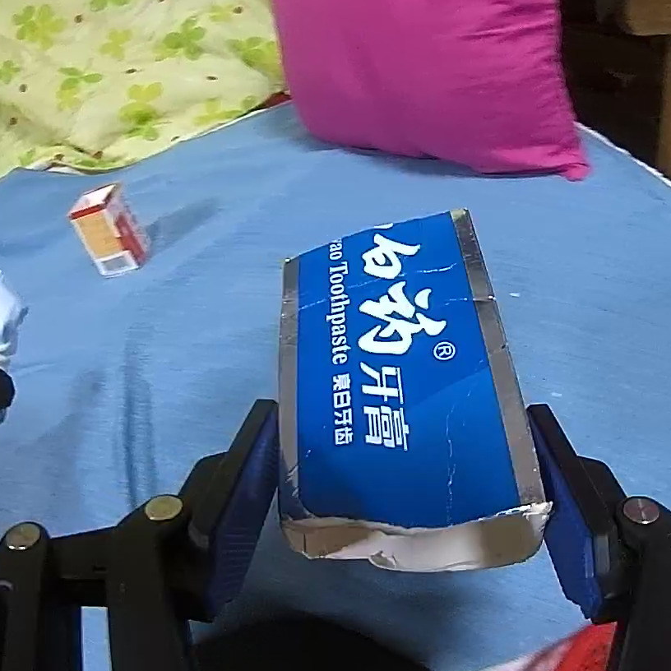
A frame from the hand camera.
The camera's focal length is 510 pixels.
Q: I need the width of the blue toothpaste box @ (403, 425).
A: 5.2cm.
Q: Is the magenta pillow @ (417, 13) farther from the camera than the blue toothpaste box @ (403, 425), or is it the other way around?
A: The magenta pillow.
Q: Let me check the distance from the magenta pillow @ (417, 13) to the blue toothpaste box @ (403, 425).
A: 34.8cm.
